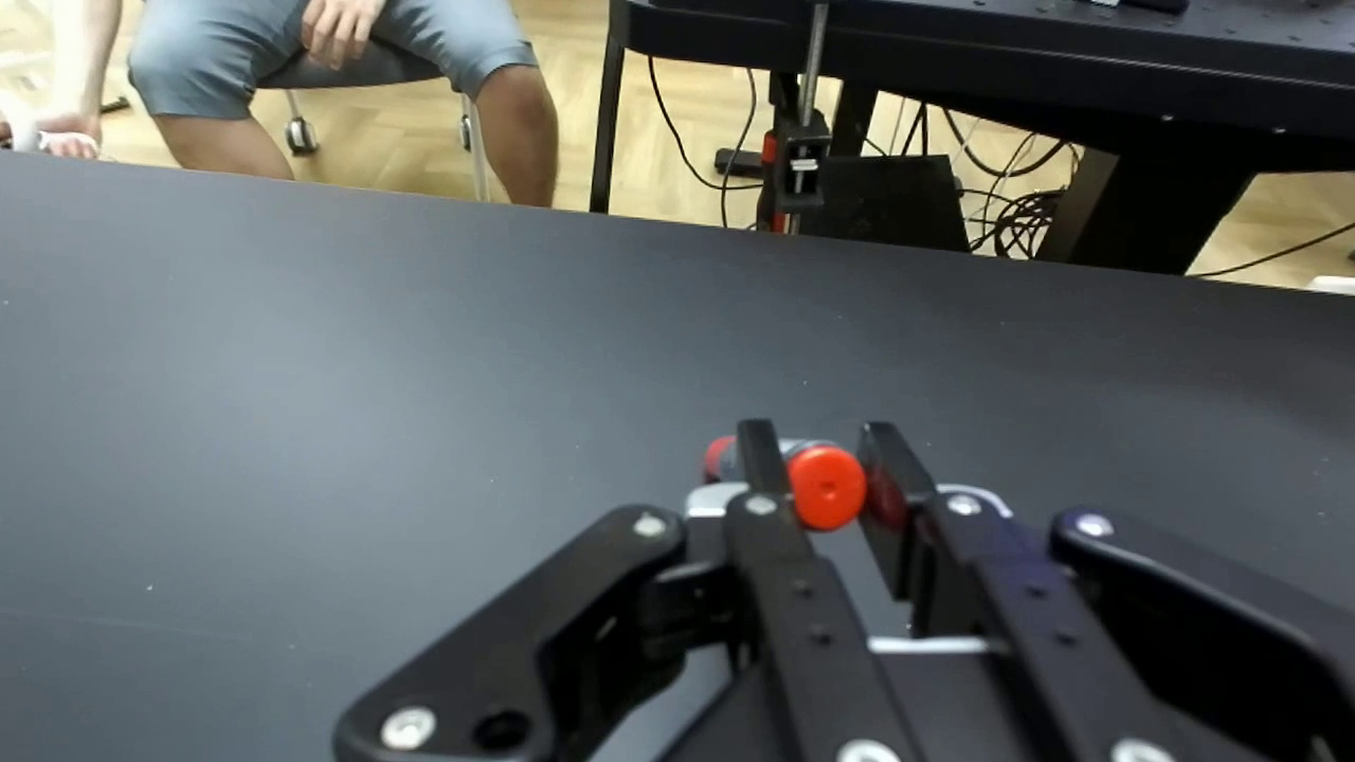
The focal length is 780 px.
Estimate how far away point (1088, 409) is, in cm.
32.3
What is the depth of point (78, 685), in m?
0.219
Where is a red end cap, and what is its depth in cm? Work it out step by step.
Location: (826, 469)
Edge pixels: (820, 445), (838, 527)
Size in the image = √((838 − 820)² + (527 − 445)²) = 84 px
Real size ≈ 1.6 cm
Distance from the camera = focal length × real size / size in the image = 780 × 1.6 / 84 = 14.9 cm
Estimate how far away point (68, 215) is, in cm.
36.8
